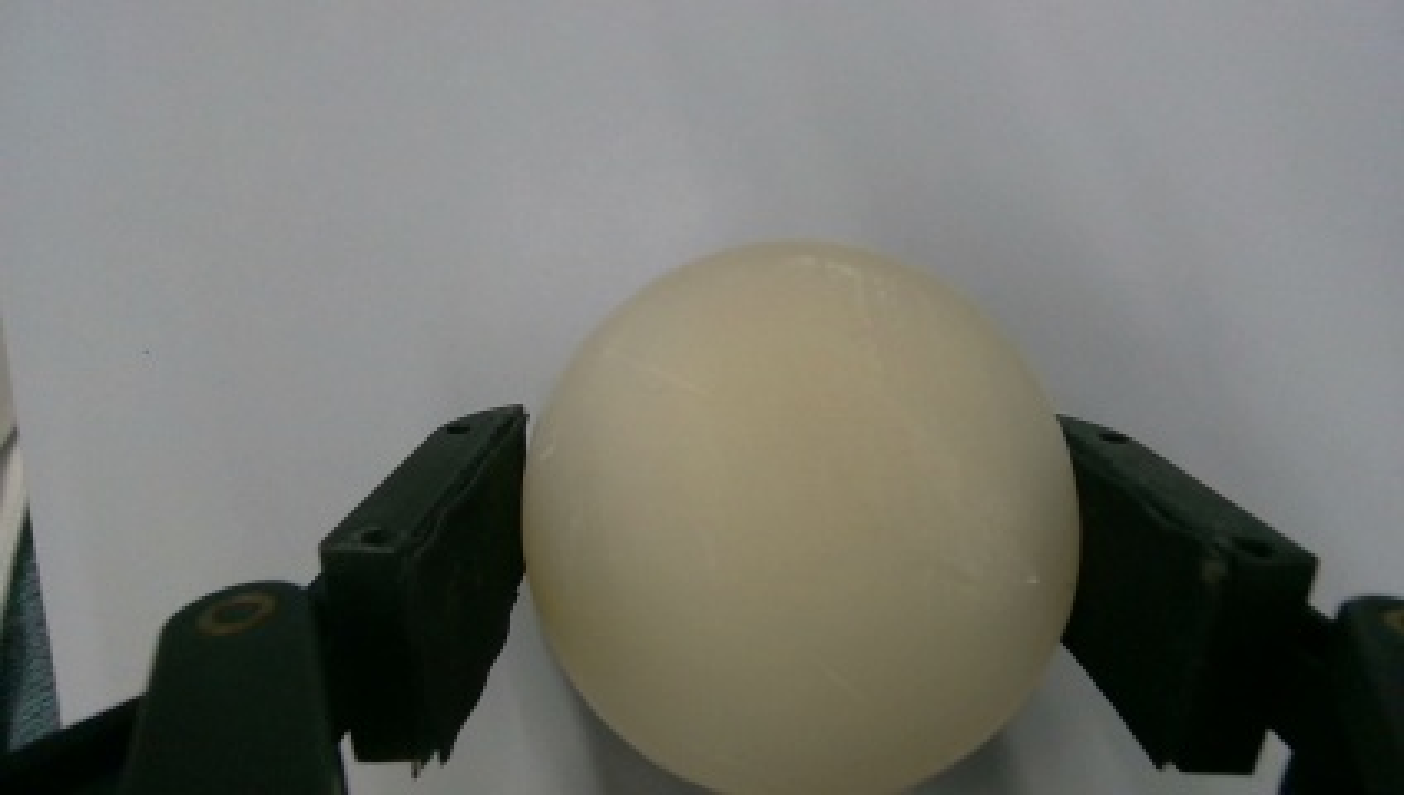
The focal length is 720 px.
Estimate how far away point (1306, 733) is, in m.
0.06
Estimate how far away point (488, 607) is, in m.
0.08
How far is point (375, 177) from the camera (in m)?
0.12
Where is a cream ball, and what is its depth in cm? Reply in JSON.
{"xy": [802, 505], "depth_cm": 7.1}
